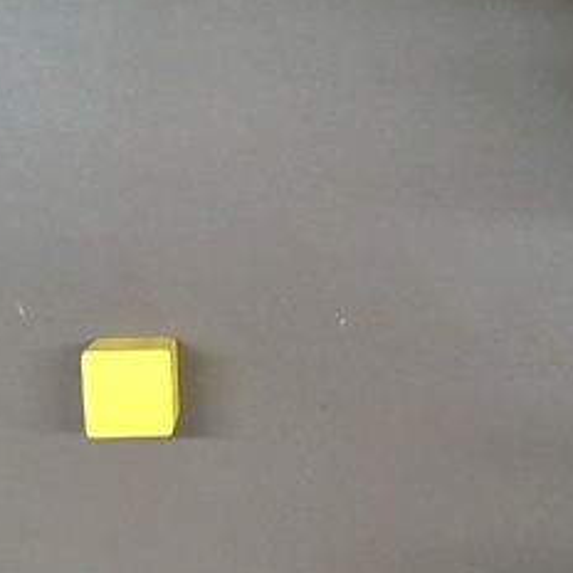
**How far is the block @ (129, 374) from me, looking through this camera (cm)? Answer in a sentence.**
The estimated depth of the block @ (129, 374) from the camera is 52.8 cm.

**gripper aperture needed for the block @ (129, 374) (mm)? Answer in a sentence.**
The real-world width of the block @ (129, 374) is close to 52 mm.

